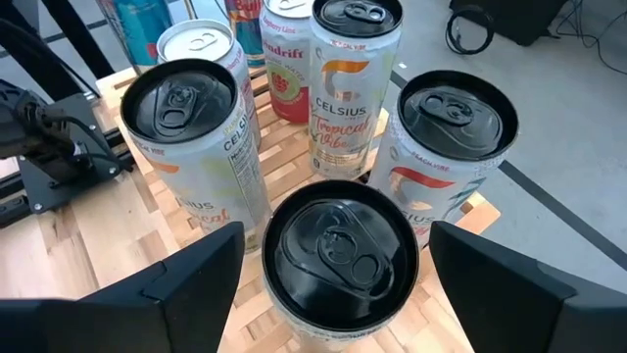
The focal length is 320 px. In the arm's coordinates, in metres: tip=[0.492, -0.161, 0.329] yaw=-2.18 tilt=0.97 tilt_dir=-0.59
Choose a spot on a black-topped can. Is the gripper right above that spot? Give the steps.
Black-topped can: pixel (338, 249)
Where the gripper would land: (340, 232)
Error right in the image ≈ 0.000 m
Error up in the image ≈ -0.006 m
Image right, in the arm's axes = (cos(yaw), sin(yaw)) = (cos(-2.18), sin(-2.18)) = (-0.572, -0.820)
Image up, in the arm's axes = (-sin(yaw), cos(yaw)) = (0.820, -0.572)
Move = error right × image right + error up × image up = 0.000 × (-0.572, -0.820) + (-0.006) × (0.820, -0.572) = (-0.005, 0.003) m
Goal = tip + move = (0.492, -0.161) + (-0.005, 0.003) = (0.487, -0.158) m
Length of the move = √((-0.005)² + 0.003²) = 0.006 m
Lined up (within 0.02 m)? 0.006 < 0.02, so yes
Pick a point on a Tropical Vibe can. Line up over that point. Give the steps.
Tropical Vibe can: pixel (353, 82)
Where the gripper would land: (340, 232)
Error right in the image ≈ 0.016 m
Error up in the image ≈ 0.115 m
Image right, in the arm's axes = (cos(yaw), sin(yaw)) = (cos(-2.18), sin(-2.18)) = (-0.572, -0.820)
Image up, in the arm's axes = (-sin(yaw), cos(yaw)) = (0.820, -0.572)
Move = error right × image right + error up × image up = 0.016 × (-0.572, -0.820) + 0.115 × (0.820, -0.572) = (0.085, -0.079) m
Goal = tip + move = (0.492, -0.161) + (0.085, -0.079) = (0.577, -0.240) m
Length of the move = √(0.085² + (-0.079)²) = 0.116 m
Already lined up (within 0.02 m)? 0.116 ≥ 0.02, so no
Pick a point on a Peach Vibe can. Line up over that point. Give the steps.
Peach Vibe can: pixel (446, 158)
Where the gripper would land: (340, 232)
Error right in the image ≈ 0.048 m
Error up in the image ≈ 0.036 m
Image right, in the arm's axes = (cos(yaw), sin(yaw)) = (cos(-2.18), sin(-2.18)) = (-0.572, -0.820)
Image up, in the arm's axes = (-sin(yaw), cos(yaw)) = (0.820, -0.572)
Move = error right × image right + error up × image up = 0.048 × (-0.572, -0.820) + 0.036 × (0.820, -0.572) = (0.002, -0.060) m
Goal = tip + move = (0.492, -0.161) + (0.002, -0.060) = (0.494, -0.221) m
Length of the move = √(0.002² + (-0.060)²) = 0.060 m
Already lined up (within 0.02 m)? 0.060 ≥ 0.02, so no
